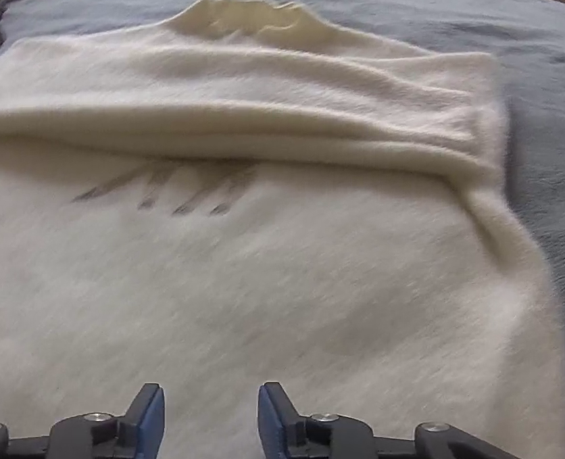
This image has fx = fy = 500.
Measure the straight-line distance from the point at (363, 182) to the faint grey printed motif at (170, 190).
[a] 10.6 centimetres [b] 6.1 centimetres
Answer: a
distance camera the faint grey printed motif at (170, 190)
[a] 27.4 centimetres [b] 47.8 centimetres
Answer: a
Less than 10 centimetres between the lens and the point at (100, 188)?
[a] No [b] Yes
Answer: a
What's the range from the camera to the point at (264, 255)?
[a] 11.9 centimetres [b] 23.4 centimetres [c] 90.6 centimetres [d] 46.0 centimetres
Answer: b
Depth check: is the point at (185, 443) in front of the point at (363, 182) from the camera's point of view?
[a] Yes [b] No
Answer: a
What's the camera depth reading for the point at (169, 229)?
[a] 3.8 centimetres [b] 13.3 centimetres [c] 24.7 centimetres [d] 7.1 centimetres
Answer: c
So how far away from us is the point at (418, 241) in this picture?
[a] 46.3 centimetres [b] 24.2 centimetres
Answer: b
